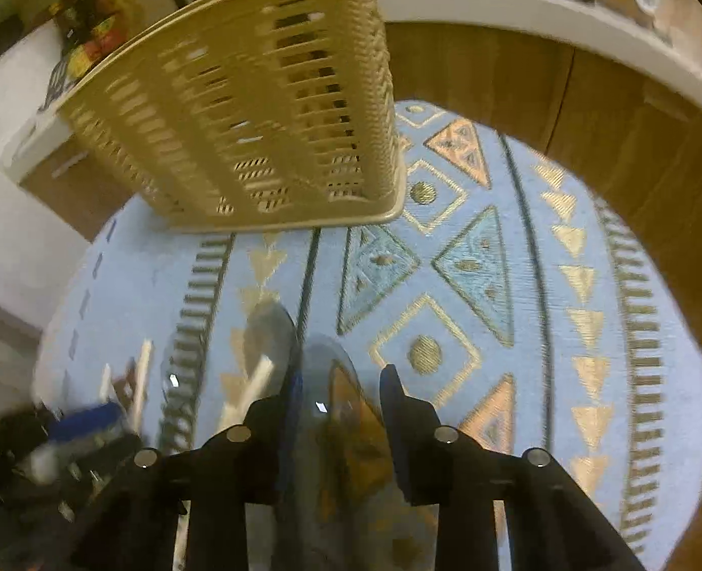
how far apart point column 173, row 400 and point column 437, row 362
(1) 11.4 inches
(2) 3.3 inches
(3) 6.1 inches
(4) 1.8 inches
Answer:
3
How far away does point column 275, row 131 sit from the point where this was shot?
(1) 5.0 inches
(2) 7.6 inches
Answer:
1
Could you estimate how far point column 193, row 91 is from the camera?
(1) 6.2 inches
(2) 4.0 inches
Answer:
2
I'm trying to figure out if point column 311, row 545 or point column 172, row 374 is closer to the camera. Which?
(1) point column 172, row 374
(2) point column 311, row 545
Answer:
2
Tell me the distance from the viewpoint to point column 479, row 339.
(1) 5.7 inches
(2) 10.7 inches
Answer:
1
